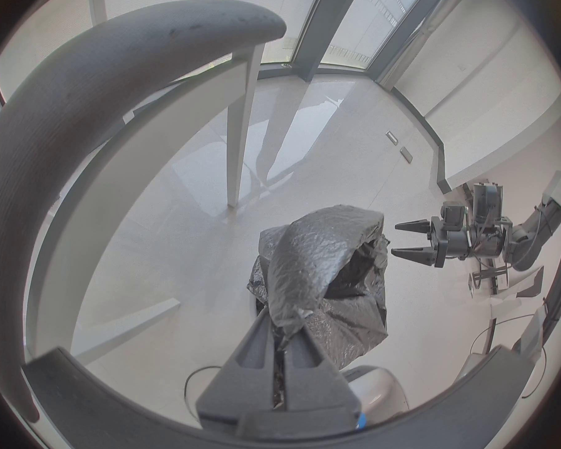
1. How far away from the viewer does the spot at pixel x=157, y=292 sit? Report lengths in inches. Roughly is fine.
13 in
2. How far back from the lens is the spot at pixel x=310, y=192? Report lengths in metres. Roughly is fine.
0.57 m
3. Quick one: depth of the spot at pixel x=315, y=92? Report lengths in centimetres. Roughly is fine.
82 cm
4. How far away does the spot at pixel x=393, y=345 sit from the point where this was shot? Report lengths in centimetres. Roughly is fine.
50 cm
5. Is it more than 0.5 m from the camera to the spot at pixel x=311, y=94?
yes
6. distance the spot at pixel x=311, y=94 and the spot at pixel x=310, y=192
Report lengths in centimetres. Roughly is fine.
71 cm
